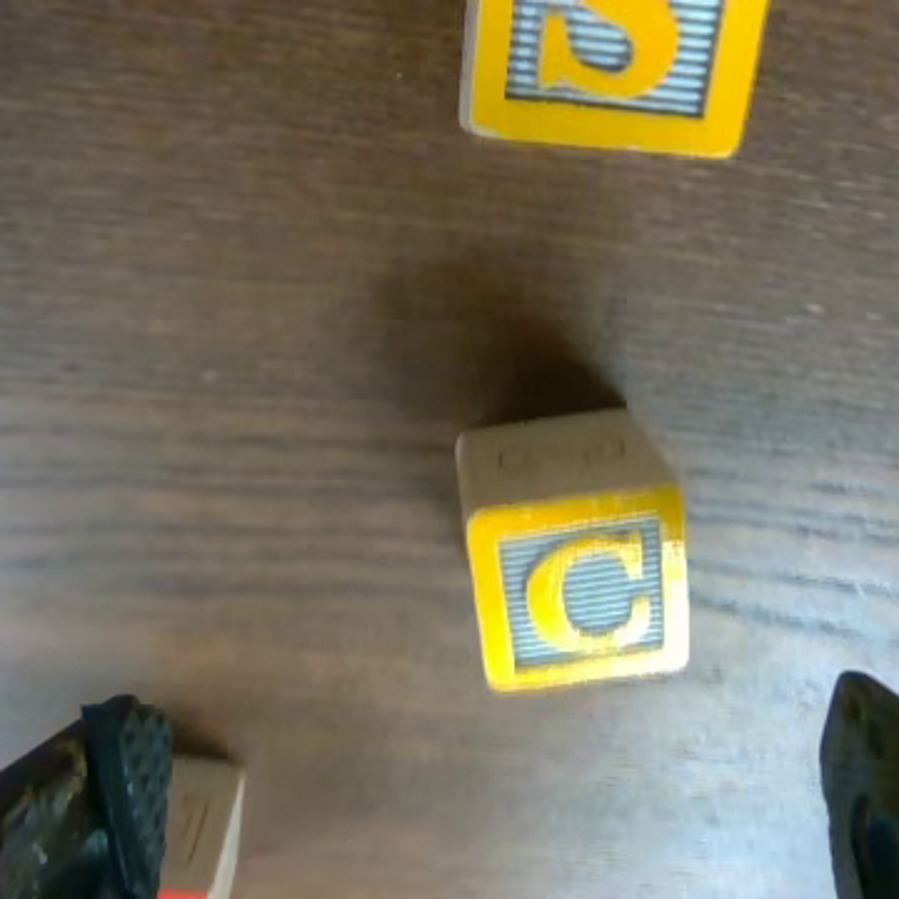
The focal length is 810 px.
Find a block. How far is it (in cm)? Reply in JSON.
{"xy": [570, 485], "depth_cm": 11.1}
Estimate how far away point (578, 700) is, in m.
0.159
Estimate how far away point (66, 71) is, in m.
0.113
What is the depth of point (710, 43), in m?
0.088
